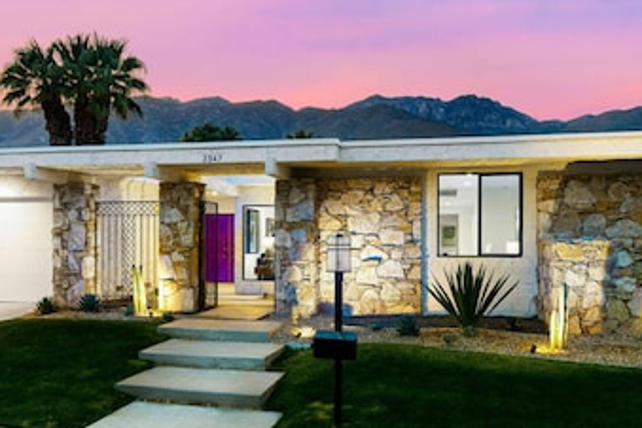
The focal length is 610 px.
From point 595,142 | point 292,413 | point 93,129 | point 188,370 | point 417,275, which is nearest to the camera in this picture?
point 292,413

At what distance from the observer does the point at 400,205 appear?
42.6ft

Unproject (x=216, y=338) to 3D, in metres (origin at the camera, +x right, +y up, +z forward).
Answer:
(-1.84, -2.22, 10.68)

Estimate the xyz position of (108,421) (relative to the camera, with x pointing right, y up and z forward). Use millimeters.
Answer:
(-2521, -2480, 7122)

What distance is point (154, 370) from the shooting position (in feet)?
30.0

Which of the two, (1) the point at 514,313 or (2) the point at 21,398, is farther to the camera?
(1) the point at 514,313

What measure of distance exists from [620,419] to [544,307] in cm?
508

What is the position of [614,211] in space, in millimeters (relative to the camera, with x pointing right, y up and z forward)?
(5729, 32, 11817)

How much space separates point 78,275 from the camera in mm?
14276

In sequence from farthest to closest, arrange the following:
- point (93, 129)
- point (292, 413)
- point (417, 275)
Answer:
point (93, 129), point (417, 275), point (292, 413)

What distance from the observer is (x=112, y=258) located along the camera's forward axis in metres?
15.6

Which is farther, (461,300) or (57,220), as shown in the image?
(57,220)

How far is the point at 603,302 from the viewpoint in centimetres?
1118

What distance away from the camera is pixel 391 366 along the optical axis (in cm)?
888

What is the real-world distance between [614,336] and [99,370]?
8922mm

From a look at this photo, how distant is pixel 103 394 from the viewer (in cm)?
808

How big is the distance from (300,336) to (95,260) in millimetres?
6450

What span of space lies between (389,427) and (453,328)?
18.3ft

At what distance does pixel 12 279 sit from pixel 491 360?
467 inches

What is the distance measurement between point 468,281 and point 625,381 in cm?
328

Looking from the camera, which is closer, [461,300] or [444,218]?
[461,300]

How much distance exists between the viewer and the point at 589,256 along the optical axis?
10747 mm

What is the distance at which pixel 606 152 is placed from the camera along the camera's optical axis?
424 inches
